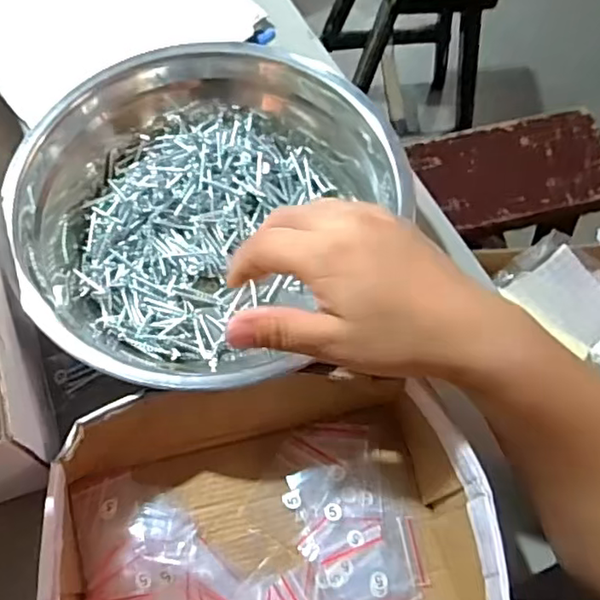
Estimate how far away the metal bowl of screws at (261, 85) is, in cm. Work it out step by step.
Edges: (1, 209), (414, 209)
Actual span ≈ 28.5 cm
Span in pixels = 414 − 1 = 413 px
Focal length ≈ 590 px
Depth = focal length × actual span / span in pixels = 590 × 28.5 / 413 = 40.7 cm
